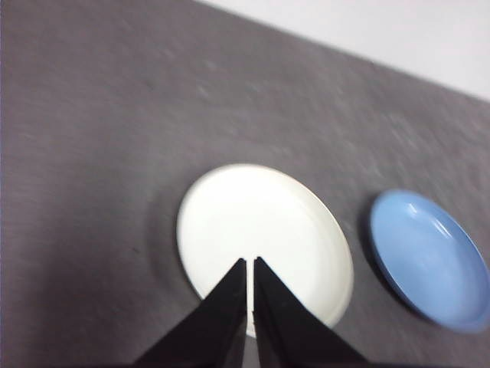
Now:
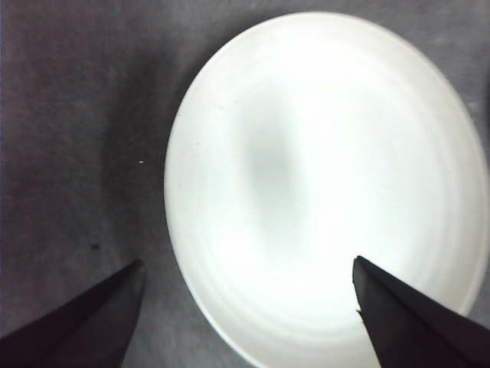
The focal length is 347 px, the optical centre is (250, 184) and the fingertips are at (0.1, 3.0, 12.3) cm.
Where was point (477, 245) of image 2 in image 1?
[343, 286]
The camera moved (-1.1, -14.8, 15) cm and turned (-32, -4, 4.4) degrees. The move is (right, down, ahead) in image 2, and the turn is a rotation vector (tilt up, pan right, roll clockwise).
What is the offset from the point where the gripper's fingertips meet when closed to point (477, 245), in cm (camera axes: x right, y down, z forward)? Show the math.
Same point in image 1: (343, 286)
Lens distortion: small
With the camera's turn undone = (343, 286) rotated by (32, 4, -4.4) degrees = (370, 78)
Parallax in y = 78 - 245 = -167 px
Pixels from centre = 78 - 184 = -106 px
Depth = (focal length * move down - pixels from centre * move ahead) / parallax = (347 * (-14.8) - (-106) * 15) / (-167) = (-5135.6 - (-1590)) / (-167) = -3545.6 / (-167) = 21.2 cm
Right of the camera = (x - centre x) * depth / focal length = (477 - 250) * 21.2 / 347 = 13.9 cm
Down from the camera = (y - centre y) * depth / focal length = (245 - 184) * 21.2 / 347 = 3.7 cm
Offset = (right, down, depth) - fingertips = (13.9, 3.7, 21.2) - (0.1, 3.0, 12.3) = (13.8, 0.7, 8.9) cm
Would closing now pinch that exact spot? no
